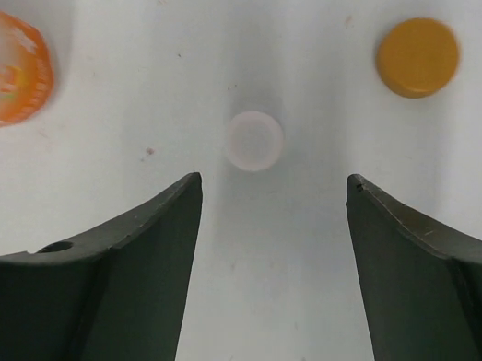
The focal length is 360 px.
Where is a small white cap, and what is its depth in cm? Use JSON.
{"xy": [254, 134], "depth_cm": 20.1}
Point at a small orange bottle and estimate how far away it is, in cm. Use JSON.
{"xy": [15, 71], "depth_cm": 17.9}
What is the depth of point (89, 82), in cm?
21.4
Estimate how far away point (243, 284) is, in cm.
20.1
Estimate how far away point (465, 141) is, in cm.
19.0
